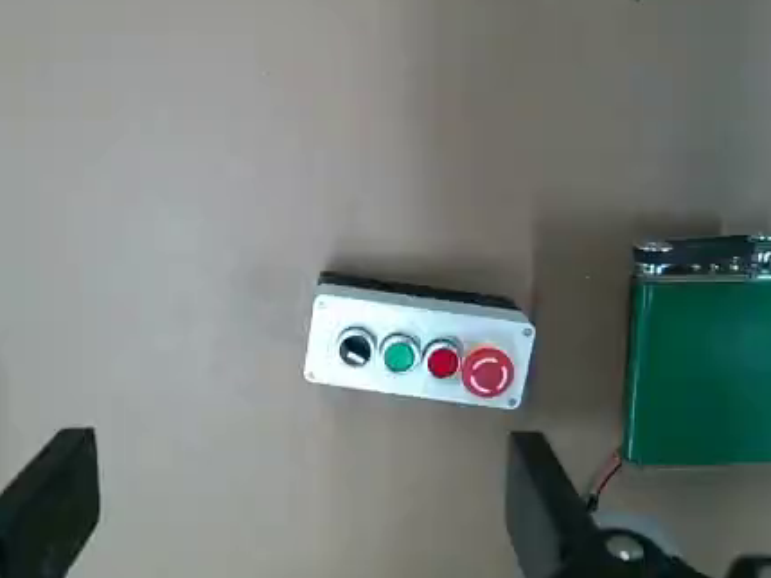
From the jaws, how far left or right is the control box at [417, 352]? In millimetres, please. right: 57
depth from camera for the control box at [417, 352]
In millimetres, please. Digits only. 525
